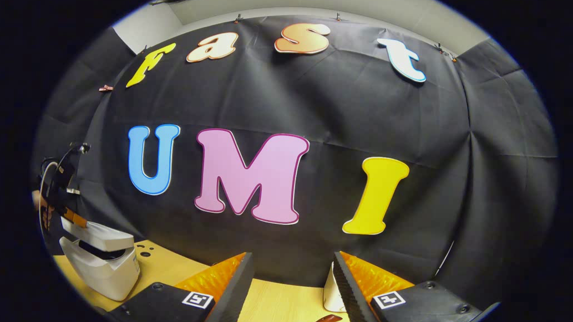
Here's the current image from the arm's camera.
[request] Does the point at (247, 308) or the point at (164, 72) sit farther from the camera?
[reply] point at (164, 72)
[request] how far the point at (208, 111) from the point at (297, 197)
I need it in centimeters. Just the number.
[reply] 43.3
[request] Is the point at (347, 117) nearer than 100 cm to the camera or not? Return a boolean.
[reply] true
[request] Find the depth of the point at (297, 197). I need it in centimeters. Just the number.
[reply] 51.9
